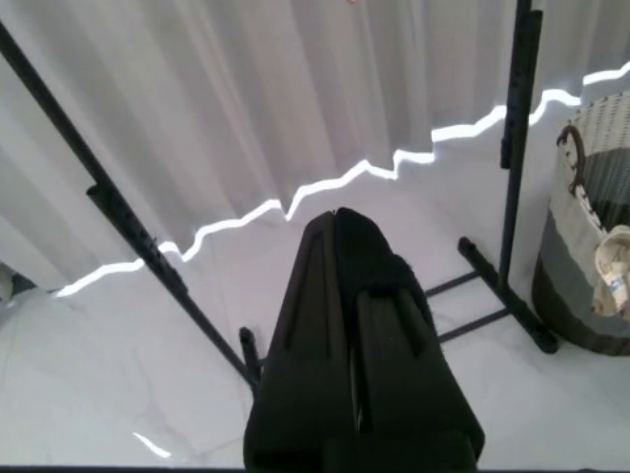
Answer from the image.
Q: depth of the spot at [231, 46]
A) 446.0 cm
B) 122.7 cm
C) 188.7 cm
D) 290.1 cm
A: B) 122.7 cm
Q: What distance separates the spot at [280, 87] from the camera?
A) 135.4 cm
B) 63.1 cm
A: A) 135.4 cm
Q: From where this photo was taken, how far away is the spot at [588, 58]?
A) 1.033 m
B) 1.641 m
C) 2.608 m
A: B) 1.641 m
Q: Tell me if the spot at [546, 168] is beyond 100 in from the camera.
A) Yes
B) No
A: B) No
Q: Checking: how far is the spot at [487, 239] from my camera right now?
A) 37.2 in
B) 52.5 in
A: B) 52.5 in
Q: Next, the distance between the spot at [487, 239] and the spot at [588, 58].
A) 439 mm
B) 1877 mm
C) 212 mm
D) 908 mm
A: D) 908 mm
